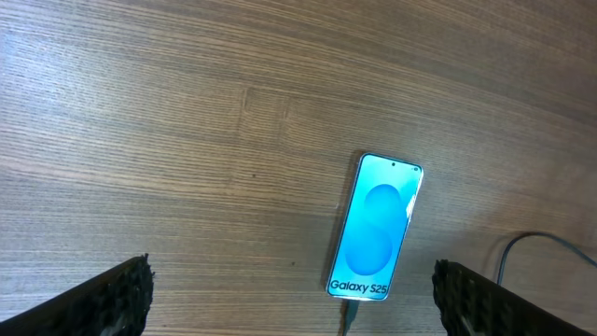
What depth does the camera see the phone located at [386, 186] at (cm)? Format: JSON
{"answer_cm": 29.5}

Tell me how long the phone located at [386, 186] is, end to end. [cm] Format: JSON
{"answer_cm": 14.7}

